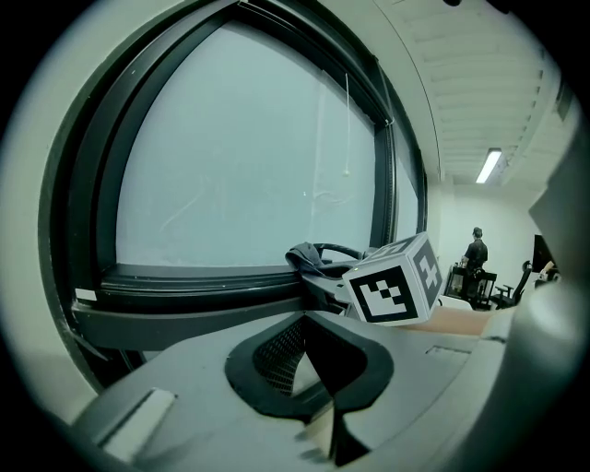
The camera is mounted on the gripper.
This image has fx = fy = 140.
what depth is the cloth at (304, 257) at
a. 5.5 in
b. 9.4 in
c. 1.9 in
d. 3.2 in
b
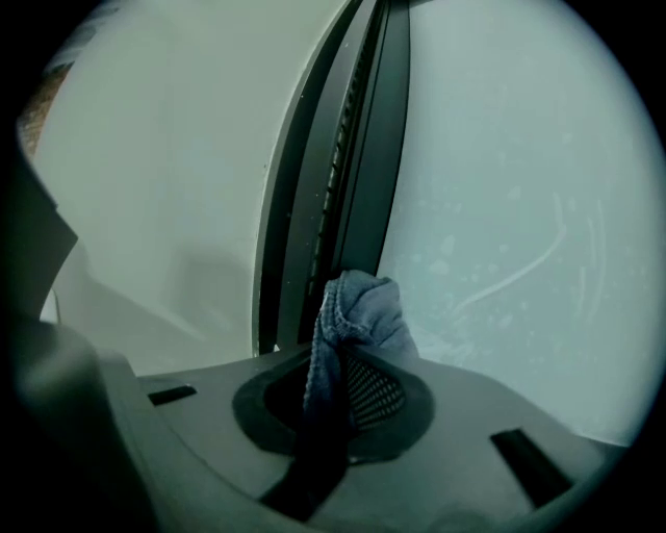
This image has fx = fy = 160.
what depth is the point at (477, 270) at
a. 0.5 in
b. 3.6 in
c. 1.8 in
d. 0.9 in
b
